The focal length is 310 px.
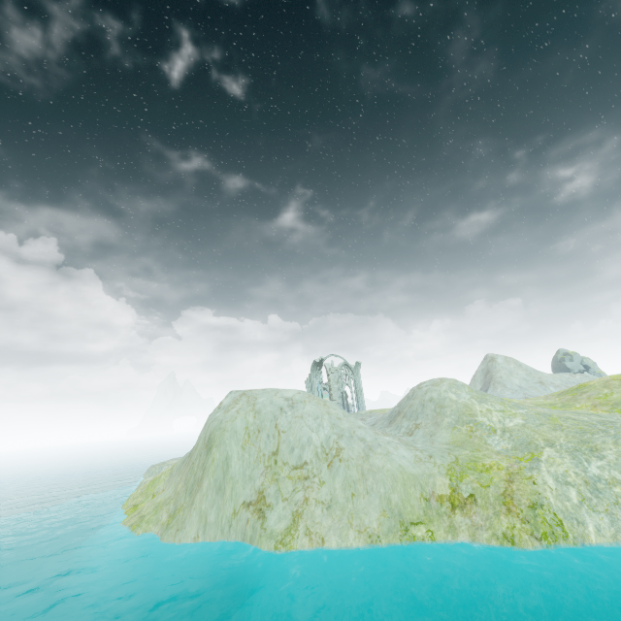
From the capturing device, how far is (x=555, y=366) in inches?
2603

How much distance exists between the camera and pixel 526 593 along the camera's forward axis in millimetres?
12109

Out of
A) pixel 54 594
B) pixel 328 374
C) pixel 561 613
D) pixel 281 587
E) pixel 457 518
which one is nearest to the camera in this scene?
pixel 561 613

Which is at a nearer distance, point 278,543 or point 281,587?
point 281,587

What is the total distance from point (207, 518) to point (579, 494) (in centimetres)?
1961

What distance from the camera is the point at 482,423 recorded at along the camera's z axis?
2094cm

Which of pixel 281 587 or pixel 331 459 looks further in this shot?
pixel 331 459

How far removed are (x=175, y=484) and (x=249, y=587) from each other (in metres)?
11.9

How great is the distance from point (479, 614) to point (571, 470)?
839 cm

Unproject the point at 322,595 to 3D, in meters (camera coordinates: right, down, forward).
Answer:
(0.52, 12.25, 13.36)

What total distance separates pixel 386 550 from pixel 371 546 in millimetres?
740

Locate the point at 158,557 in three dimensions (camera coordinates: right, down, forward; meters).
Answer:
(-8.80, 14.30, 17.98)

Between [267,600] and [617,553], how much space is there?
48.1ft

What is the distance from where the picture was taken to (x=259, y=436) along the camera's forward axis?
2116 centimetres

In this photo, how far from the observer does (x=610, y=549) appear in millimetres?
12781

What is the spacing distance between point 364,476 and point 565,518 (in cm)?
920

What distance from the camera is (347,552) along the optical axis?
14914 mm

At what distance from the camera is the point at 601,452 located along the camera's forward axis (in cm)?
1602

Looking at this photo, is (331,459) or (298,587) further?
(331,459)

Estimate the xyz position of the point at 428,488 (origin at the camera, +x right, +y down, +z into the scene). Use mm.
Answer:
(6395, 9659, 16844)

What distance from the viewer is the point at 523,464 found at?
660 inches

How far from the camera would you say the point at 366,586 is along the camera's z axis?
43.5ft

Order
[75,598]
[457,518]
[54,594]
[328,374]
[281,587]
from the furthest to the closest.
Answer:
[328,374], [54,594], [75,598], [457,518], [281,587]
